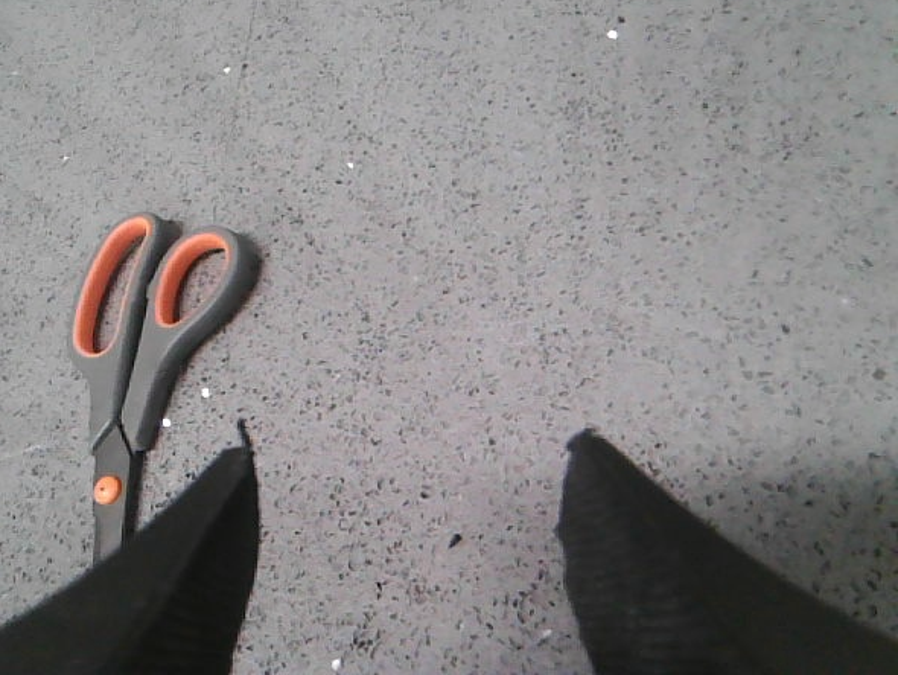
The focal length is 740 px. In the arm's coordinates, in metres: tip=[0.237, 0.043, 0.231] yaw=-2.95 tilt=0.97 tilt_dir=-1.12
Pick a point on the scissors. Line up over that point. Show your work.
Scissors: at (131, 374)
Going straight down, the gripper lands at: (570, 611)
Gap right in the picture: about -0.153 m
Gap up in the picture: about 0.096 m
Picture right, in the arm's axes = (cos(yaw), sin(yaw)) = (cos(-2.95), sin(-2.95)) = (-0.982, -0.190)
Picture up, in the arm's axes = (-sin(yaw), cos(yaw)) = (0.190, -0.982)
Move = gap right * picture right + gap up * picture up = -0.153 * (-0.982, -0.190) + 0.096 * (0.190, -0.982) = (0.168, -0.065) m
Goal = tip + move = (0.237, 0.043) + (0.168, -0.065) = (0.405, -0.022) m
Length of the move = sqrt(0.168^2 + (-0.065)^2) = 0.180 m
Lined up before the move (within 0.02 m)? 0.180 >= 0.02, so no
